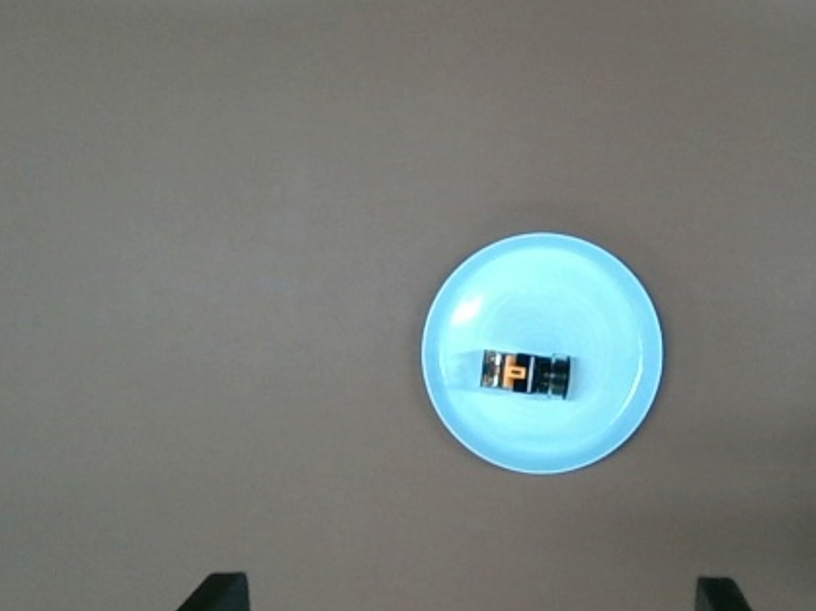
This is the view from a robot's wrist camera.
Tell me how wide the light blue plate is.
A: 34.9 cm
B: 18.8 cm
B
What's the camera depth reading for the light blue plate?
A: 60.1 cm
B: 40.7 cm
C: 27.6 cm
A
